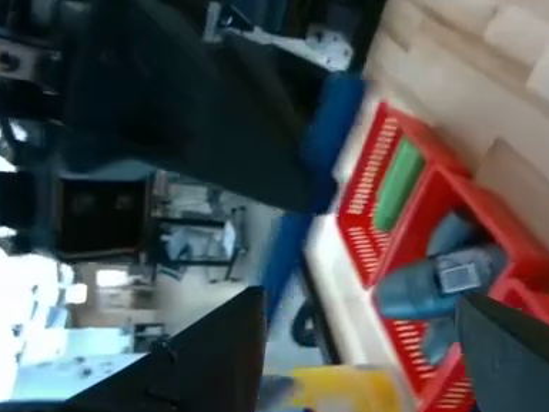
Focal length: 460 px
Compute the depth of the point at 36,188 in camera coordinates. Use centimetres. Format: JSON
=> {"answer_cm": 18.2}
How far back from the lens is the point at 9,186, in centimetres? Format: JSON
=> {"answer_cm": 18.3}
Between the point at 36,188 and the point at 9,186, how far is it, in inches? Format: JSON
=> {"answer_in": 0.4}
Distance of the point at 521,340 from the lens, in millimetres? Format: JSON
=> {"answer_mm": 74}
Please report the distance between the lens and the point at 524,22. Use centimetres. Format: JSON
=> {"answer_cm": 34.5}
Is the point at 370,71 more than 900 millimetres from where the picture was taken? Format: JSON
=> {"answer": false}
